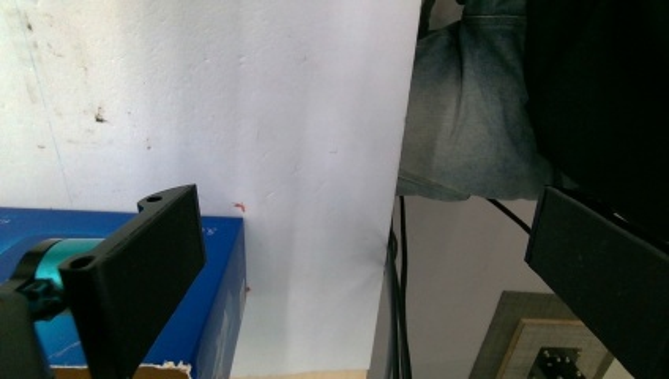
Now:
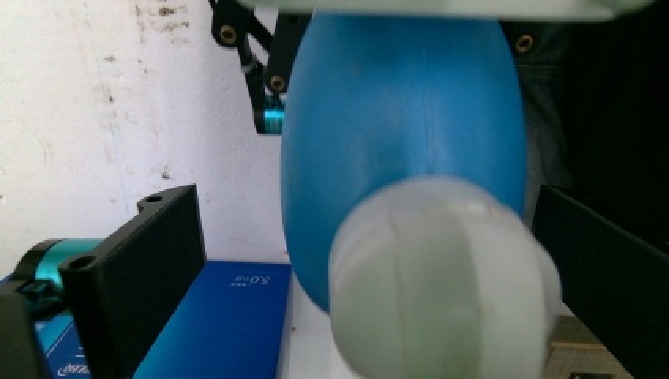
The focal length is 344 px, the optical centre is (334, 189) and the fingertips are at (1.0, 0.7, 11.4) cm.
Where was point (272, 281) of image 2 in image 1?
[218, 233]
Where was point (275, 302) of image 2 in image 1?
[220, 253]
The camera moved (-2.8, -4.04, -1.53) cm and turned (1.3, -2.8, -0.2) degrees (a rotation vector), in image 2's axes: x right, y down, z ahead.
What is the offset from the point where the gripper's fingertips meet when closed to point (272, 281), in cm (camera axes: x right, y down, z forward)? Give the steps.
In image 1: (218, 233)
Lens distortion: small
With the camera's turn undone = (218, 233) rotated by (-1.3, 2.8, 0.2) degrees = (236, 240)
Disparity in y = 240 - 281 = -41 px
Pixels from centre = 240 - 189 = 51 px
Depth = (focal length * move down - pixels from centre * move ahead) / disparity = (344 * (-4.04) - 51 * (-1.53)) / (-41) = (-1389.76 - (-78.03)) / (-41) = -1311.73 / (-41) = 32.0 cm
Right of the camera = (x - centre x) * depth / focal length = (272 - 334) * 32.0 / 344 = -5.8 cm
Down from the camera = (y - centre y) * depth / focal length = (281 - 189) * 32.0 / 344 = 8.6 cm
From the fingertips = (right, down, depth) - fingertips = (-5.8, 8.6, 32.0) - (1.0, 0.7, 11.4) = (-6.8, 7.9, 20.6) cm
Between the fingers? no
